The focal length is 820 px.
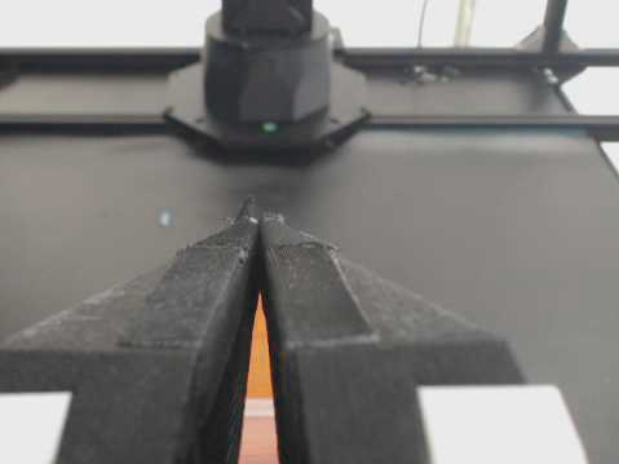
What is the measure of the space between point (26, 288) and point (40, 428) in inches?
19.31

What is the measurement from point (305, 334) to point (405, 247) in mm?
505

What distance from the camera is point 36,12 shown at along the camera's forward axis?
939mm

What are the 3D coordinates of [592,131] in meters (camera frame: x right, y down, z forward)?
(0.259, -0.092, 0.759)

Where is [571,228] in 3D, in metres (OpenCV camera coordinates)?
(0.194, -0.003, 0.618)

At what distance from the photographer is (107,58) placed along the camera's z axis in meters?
0.864

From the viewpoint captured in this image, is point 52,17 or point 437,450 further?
point 52,17

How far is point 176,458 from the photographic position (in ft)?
0.241

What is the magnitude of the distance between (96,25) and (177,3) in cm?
10.1

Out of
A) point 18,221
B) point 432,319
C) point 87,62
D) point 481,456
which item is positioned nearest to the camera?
point 481,456

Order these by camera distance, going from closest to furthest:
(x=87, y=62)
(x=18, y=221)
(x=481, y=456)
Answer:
(x=481, y=456) < (x=18, y=221) < (x=87, y=62)

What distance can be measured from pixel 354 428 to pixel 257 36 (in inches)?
24.36

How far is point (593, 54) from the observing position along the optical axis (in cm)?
88.7

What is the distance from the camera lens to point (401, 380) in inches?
3.10

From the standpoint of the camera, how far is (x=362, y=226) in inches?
23.98

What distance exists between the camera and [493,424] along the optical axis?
74 mm

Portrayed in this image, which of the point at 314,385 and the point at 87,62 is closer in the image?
the point at 314,385

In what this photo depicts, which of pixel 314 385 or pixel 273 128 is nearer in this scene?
pixel 314 385

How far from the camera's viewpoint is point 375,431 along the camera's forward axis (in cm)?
7.4

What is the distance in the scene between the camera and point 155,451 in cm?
7.1

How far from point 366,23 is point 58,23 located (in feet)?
1.188

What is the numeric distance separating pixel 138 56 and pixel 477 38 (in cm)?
39.9

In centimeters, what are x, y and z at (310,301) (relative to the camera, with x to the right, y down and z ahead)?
(0.0, 0.9, 10.8)
